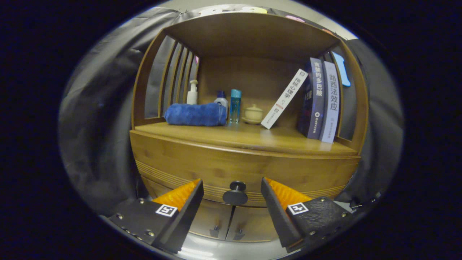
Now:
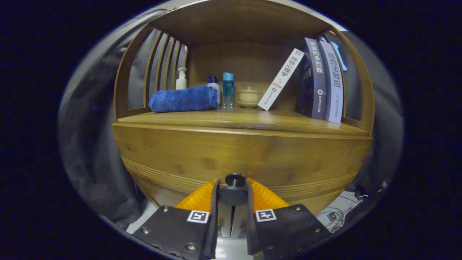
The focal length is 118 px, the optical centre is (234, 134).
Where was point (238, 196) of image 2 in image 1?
[239, 197]
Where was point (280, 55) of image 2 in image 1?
[286, 73]
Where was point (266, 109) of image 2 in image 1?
[268, 128]
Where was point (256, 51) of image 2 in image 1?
[264, 68]
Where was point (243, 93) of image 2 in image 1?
[249, 111]
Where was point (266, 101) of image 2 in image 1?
[268, 120]
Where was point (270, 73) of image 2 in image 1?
[275, 90]
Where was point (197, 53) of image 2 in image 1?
[208, 65]
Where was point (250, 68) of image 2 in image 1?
[257, 84]
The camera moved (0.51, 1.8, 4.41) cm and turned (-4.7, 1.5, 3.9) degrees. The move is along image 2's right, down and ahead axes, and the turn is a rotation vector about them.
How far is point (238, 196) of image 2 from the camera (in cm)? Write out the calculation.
Same point in image 1: (239, 197)
Lens distortion: too large to triangulate
Depth by eye ≈ 11.0 cm
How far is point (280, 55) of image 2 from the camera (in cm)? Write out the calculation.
Same point in image 1: (286, 73)
Lens distortion: too large to triangulate
Depth by eye ≈ 37.4 cm
